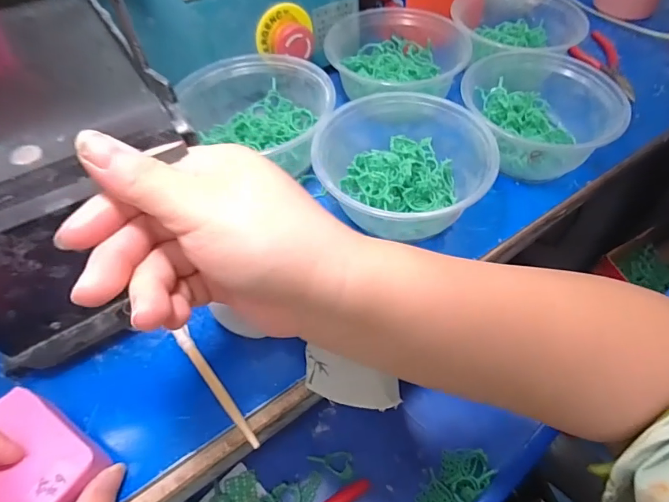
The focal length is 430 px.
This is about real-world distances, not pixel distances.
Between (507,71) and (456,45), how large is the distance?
5.6 cm

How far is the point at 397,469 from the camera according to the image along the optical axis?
0.365 meters

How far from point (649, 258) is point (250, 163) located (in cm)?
66.1

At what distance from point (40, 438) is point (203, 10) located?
12.69 inches

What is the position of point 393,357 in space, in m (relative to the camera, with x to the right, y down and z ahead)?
(0.027, 0.048, 0.191)

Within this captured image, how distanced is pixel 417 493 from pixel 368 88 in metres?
0.352

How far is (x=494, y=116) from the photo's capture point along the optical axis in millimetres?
372

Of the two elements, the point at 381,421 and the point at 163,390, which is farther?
the point at 381,421

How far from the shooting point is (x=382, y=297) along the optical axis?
170 mm

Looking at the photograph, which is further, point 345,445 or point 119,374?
point 345,445

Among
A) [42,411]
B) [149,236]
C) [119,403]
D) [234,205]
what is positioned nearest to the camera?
[234,205]

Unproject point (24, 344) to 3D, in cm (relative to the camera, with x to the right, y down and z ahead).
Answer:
(-19.1, 5.8, 29.2)

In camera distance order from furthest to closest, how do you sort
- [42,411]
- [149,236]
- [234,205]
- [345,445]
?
[345,445] > [42,411] > [149,236] > [234,205]

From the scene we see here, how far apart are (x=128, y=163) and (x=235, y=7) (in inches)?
10.59

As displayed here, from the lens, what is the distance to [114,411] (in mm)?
285

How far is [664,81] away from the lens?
43.9 centimetres

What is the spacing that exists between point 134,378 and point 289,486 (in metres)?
0.157

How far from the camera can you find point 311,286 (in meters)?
0.165

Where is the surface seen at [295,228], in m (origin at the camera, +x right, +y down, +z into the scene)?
(-0.014, -0.008, 0.169)

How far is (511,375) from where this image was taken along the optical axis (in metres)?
0.206

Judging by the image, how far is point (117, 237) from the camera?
18.2cm

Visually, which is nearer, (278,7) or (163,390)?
(163,390)

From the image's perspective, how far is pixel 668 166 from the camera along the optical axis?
27.53 inches
